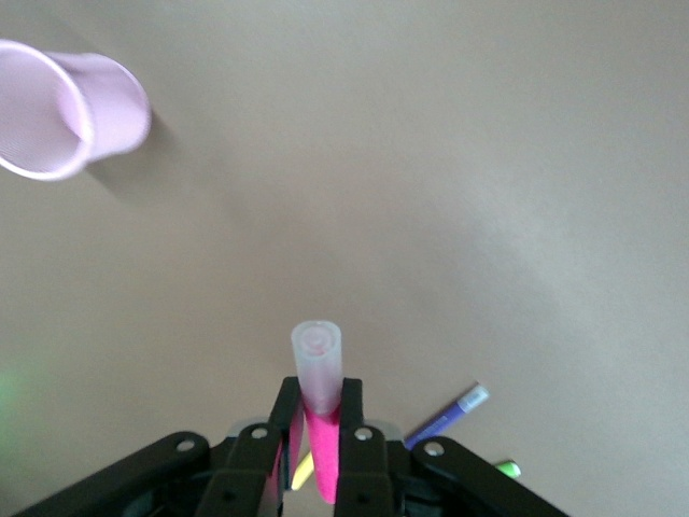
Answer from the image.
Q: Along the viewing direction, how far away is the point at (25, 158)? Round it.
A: Depth: 0.31 m.
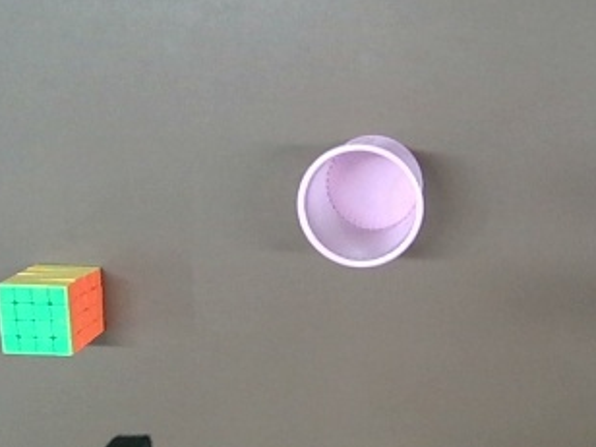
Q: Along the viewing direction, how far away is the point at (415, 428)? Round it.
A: Depth: 0.67 m.
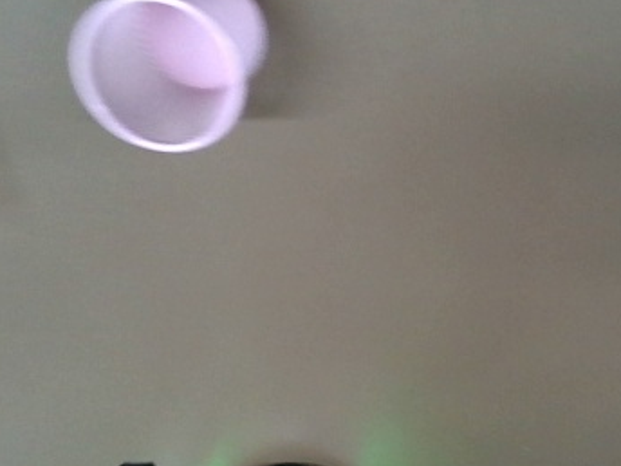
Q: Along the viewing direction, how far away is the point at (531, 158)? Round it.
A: Depth: 0.50 m.
